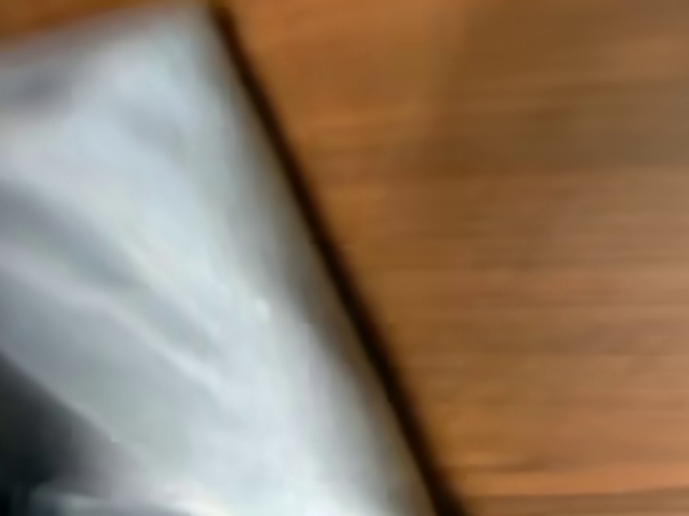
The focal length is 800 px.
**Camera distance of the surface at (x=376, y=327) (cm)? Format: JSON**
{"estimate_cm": 18.6}

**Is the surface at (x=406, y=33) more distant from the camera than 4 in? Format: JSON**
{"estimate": true}

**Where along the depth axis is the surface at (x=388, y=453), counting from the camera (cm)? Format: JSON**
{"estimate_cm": 19.8}

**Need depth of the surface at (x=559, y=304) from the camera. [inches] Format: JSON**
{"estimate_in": 6.2}

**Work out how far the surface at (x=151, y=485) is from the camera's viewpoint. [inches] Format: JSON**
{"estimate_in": 9.5}

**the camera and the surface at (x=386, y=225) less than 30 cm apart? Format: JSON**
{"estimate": true}

